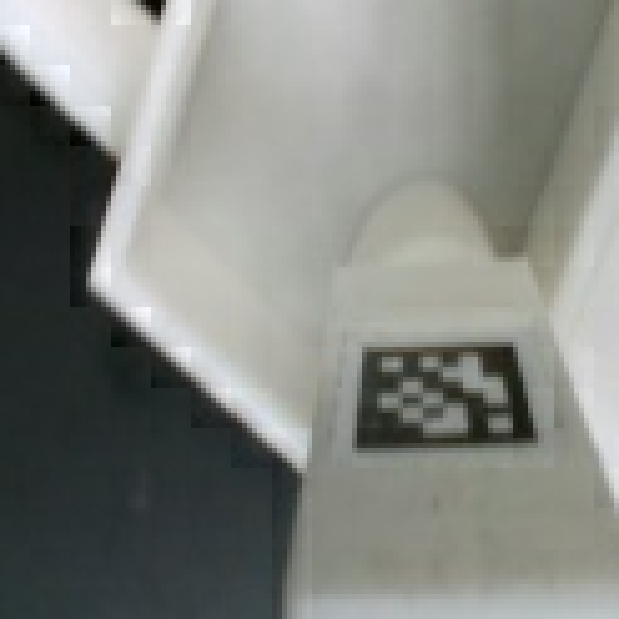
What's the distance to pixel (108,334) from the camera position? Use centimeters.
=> The depth of pixel (108,334) is 16.2 centimeters.
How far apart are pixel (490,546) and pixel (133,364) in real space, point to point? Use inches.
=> Straight-line distance, pixel (490,546) to pixel (133,364): 4.3 inches.
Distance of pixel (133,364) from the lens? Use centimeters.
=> In this image, the depth of pixel (133,364) is roughly 16.3 centimeters.
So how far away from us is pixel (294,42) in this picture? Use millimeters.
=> The estimated depth of pixel (294,42) from the camera is 147 millimeters.
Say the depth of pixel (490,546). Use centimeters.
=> In this image, the depth of pixel (490,546) is roughly 6.6 centimeters.
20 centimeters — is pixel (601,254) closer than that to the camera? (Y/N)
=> Y.
